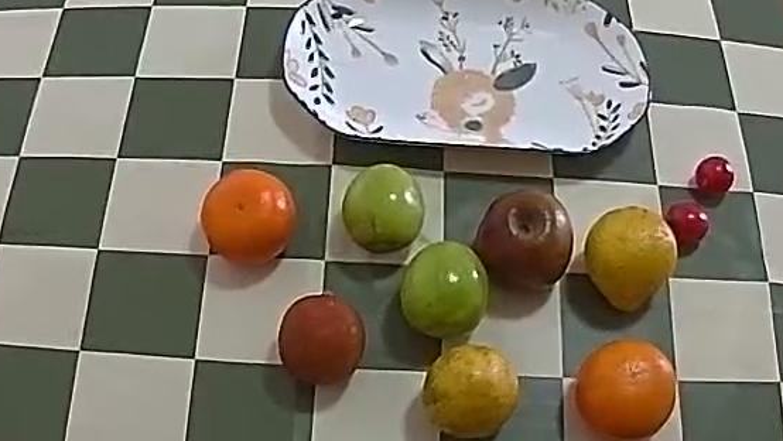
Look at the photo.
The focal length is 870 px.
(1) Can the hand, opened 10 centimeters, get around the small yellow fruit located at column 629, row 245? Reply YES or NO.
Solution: YES
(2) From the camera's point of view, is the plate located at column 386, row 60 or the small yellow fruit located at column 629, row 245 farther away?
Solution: the plate
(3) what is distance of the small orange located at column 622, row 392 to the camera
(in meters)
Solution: 0.508 meters
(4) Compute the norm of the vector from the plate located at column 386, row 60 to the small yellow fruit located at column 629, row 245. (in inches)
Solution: 9.4 inches
